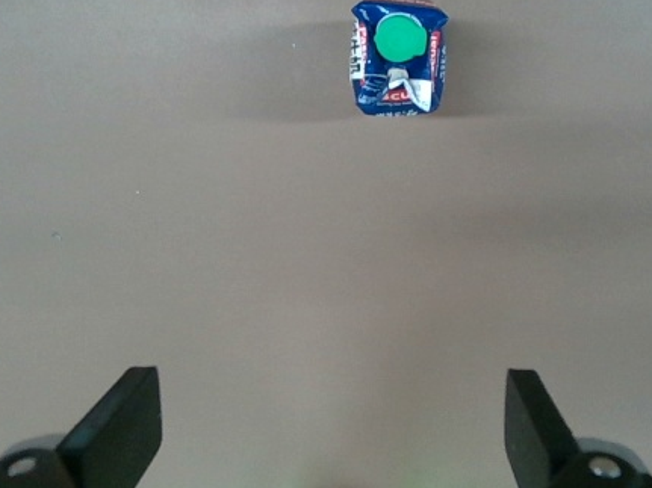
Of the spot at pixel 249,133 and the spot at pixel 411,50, the spot at pixel 249,133 is lower.
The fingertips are 454 millimeters off the table.
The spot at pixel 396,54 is 189 millimeters above the table.
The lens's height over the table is 601 millimeters.
